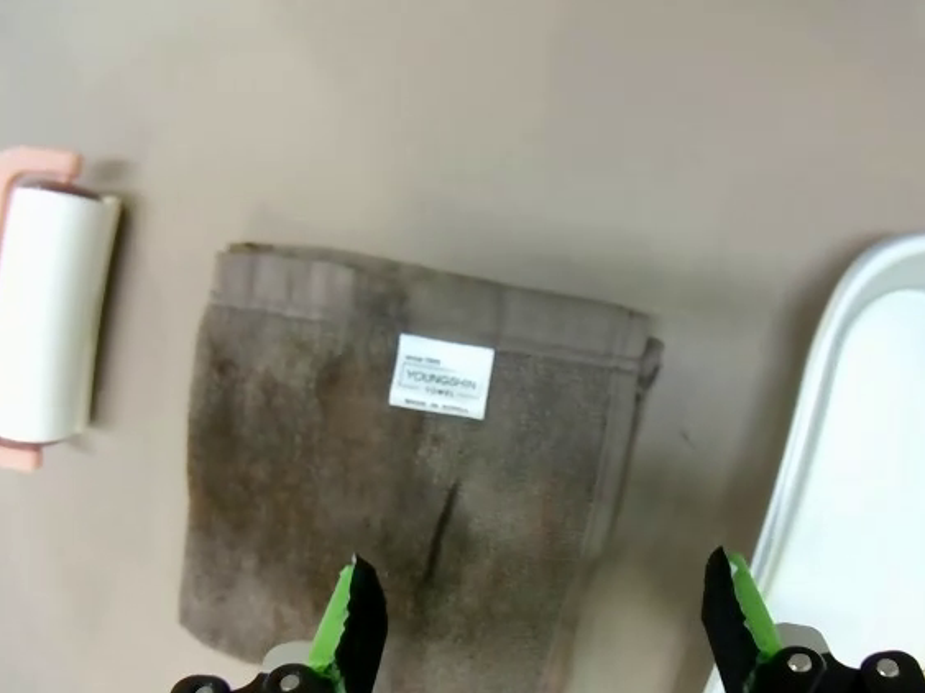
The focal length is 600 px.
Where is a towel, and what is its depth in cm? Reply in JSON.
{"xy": [480, 519], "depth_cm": 19.1}
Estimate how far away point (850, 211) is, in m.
0.174
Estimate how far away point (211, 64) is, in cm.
21.1
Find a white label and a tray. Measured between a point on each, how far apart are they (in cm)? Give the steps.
White label: at (441, 376), depth ≈ 18.8 cm
Tray: at (904, 532), depth ≈ 17.5 cm
Gap in the image plane ≈ 16.8 cm
Depth gap = 18.8 - 17.5 = 1.3 cm
Distance = sqrt(gap in the image plane^2 + depth gap^2) = sqrt(16.8^2 + 1.3^2) = 16.9 cm
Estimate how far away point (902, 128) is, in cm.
16.7
